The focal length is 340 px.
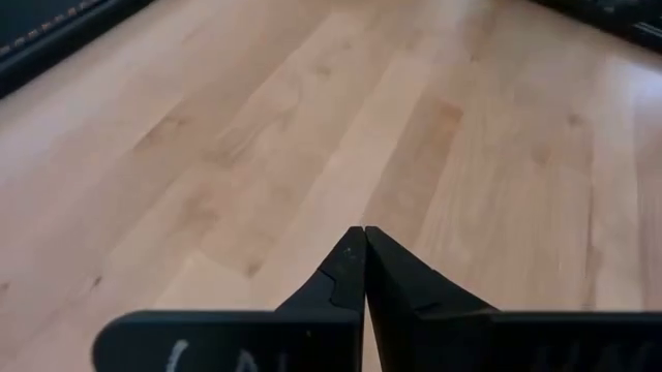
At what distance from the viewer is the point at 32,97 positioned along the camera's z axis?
27.2cm

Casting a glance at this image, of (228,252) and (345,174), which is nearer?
(228,252)

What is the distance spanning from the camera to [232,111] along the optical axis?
0.979 ft

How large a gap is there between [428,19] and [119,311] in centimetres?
44.1

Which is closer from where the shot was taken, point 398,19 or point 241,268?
point 241,268

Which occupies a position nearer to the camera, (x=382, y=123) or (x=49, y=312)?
(x=49, y=312)

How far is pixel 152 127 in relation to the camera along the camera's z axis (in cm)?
27.6

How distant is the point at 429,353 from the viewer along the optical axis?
0.055 m

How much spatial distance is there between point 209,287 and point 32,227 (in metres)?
0.126

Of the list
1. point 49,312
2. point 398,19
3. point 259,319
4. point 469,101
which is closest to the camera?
point 259,319

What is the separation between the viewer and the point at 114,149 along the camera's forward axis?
0.260 meters

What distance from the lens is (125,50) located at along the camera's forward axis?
0.315m

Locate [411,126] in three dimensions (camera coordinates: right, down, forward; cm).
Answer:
(7.5, -6.0, 32.2)

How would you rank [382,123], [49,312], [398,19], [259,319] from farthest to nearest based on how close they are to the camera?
[398,19] → [382,123] → [49,312] → [259,319]

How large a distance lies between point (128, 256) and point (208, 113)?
5.32 inches

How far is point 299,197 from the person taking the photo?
0.264m

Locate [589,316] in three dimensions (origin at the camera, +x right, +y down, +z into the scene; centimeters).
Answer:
(2.7, 1.4, 3.5)

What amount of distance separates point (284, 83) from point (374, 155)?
0.377ft

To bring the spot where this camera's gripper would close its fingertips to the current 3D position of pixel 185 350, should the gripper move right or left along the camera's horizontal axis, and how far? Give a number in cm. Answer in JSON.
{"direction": "left", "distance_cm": 2.6}

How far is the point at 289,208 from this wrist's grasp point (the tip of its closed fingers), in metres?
0.156

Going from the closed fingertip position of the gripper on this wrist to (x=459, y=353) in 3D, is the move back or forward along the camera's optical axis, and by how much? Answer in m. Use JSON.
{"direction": "back", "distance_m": 0.065}

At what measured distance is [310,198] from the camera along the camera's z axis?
26.6 centimetres

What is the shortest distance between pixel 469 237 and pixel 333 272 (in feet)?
0.745

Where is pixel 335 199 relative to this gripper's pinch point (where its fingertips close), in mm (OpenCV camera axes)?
(-9, -11, 159)

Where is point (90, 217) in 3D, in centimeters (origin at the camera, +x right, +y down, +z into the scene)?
(-17.0, 2.0, 23.1)

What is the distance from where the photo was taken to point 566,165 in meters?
0.329

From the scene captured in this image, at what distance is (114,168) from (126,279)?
0.292 feet
